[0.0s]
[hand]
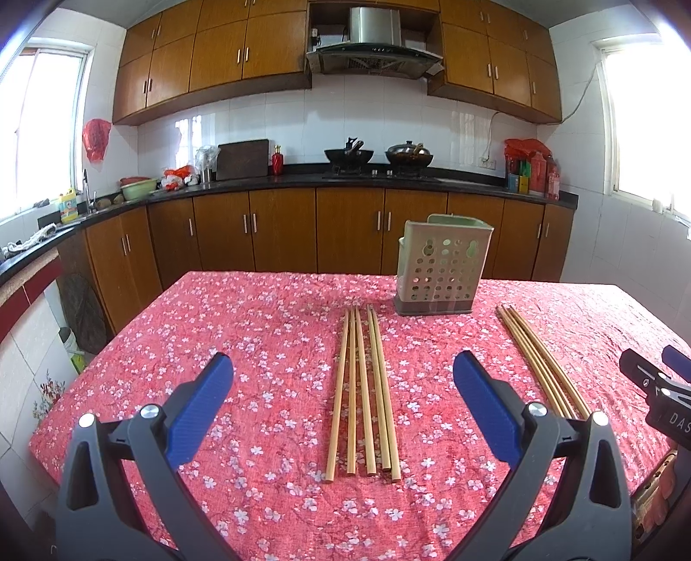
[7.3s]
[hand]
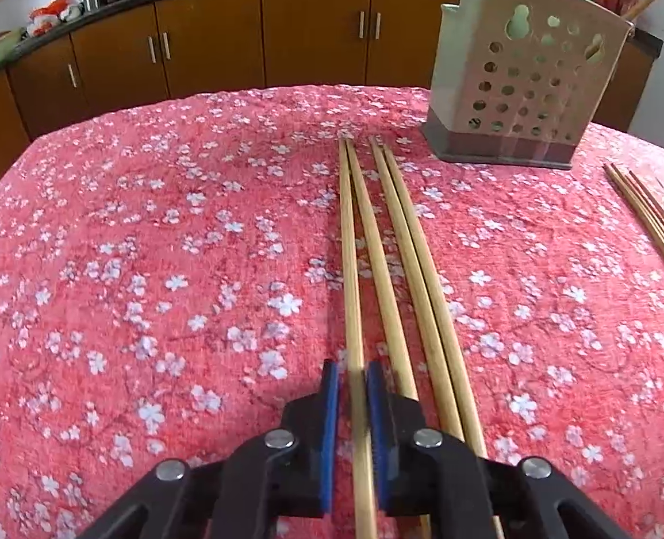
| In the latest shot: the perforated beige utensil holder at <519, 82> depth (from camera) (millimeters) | 182 |
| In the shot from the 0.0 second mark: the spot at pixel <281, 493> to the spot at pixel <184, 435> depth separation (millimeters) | 87 |
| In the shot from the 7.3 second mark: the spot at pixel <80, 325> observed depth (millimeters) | 139 |
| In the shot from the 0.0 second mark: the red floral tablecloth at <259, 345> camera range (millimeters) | 318 |
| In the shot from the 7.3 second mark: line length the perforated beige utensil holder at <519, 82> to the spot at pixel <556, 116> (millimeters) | 47 |
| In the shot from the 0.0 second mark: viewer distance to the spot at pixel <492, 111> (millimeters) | 1628 |
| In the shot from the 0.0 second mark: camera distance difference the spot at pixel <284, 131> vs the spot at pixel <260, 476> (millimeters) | 1550 |
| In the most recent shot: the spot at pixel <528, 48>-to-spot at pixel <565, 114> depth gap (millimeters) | 38 |
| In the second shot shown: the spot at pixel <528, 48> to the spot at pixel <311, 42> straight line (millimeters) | 1159 |
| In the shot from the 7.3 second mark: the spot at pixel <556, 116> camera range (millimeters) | 202 |
